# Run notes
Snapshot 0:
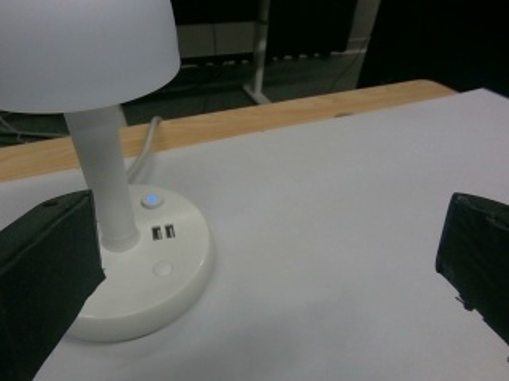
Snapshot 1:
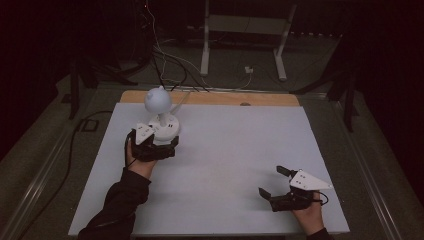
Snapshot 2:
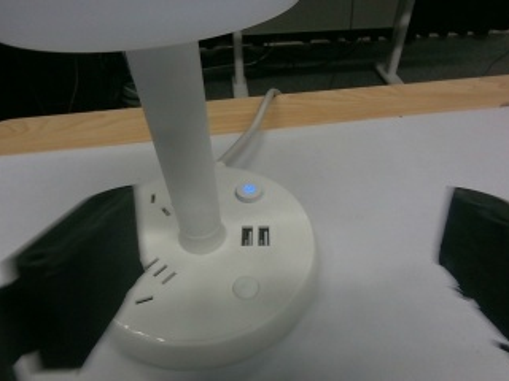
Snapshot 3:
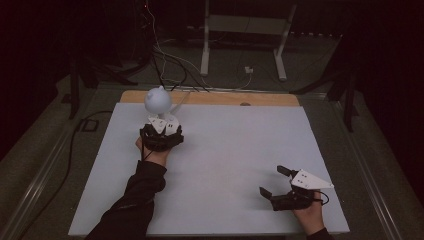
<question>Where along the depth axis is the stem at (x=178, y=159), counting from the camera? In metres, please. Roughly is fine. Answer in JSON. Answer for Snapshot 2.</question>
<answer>{"estimate_m": 0.14}</answer>
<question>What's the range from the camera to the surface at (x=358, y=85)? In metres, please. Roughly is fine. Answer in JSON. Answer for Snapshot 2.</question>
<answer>{"estimate_m": 1.61}</answer>
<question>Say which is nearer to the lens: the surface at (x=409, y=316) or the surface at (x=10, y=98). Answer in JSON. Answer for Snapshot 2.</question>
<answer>{"estimate": "surface at (x=409, y=316)"}</answer>
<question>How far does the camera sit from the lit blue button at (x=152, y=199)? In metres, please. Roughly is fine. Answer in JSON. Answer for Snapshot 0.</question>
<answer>{"estimate_m": 0.25}</answer>
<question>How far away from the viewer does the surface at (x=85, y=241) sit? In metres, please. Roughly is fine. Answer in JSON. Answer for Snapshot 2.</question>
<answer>{"estimate_m": 0.07}</answer>
